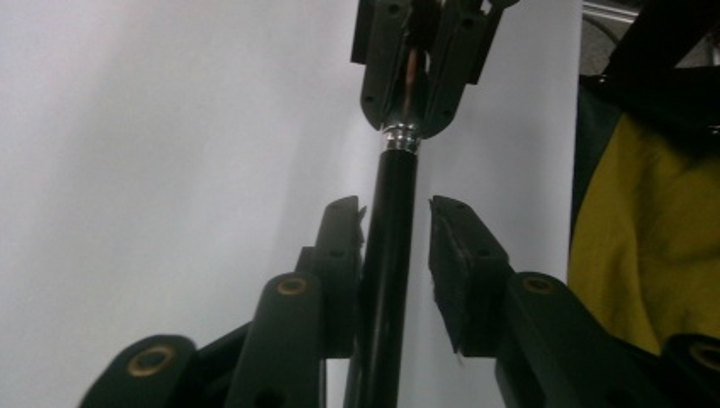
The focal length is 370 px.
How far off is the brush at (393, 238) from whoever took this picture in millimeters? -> ~84 mm.
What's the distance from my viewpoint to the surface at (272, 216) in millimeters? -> ~161 mm.
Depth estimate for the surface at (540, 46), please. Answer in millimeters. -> ~201 mm.
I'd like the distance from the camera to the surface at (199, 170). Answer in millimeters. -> ~164 mm.
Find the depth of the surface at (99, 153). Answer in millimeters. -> ~162 mm.
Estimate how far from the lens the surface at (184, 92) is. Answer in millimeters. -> ~175 mm.
